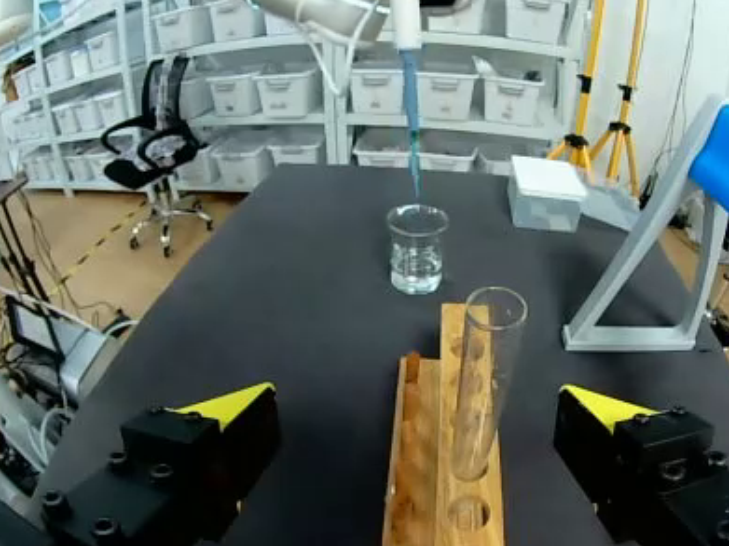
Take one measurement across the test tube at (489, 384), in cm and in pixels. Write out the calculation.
Actual size ~ 1.9 cm
Opposite edges: (459, 381), (508, 386)
Size in the image = sqrt((508 - 459)**2 + (386 - 381)**2) = 49 px
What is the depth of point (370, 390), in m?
0.332
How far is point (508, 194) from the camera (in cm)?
65.9
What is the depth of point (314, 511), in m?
0.235
